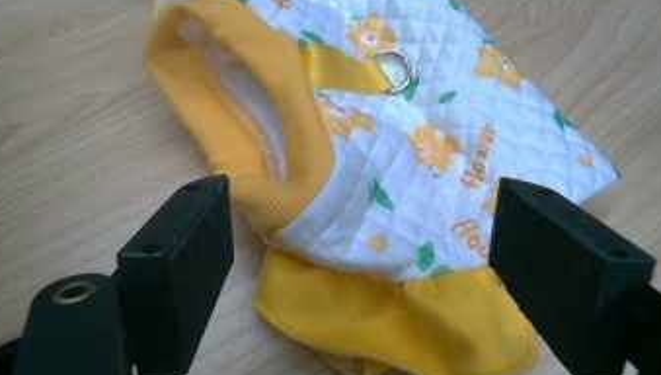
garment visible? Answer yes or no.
Yes

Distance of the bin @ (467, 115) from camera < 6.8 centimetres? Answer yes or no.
I don't see any bin in this image.

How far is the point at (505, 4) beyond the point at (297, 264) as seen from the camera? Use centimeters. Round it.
About 12 centimetres

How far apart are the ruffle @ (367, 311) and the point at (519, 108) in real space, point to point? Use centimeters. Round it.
About 11 centimetres

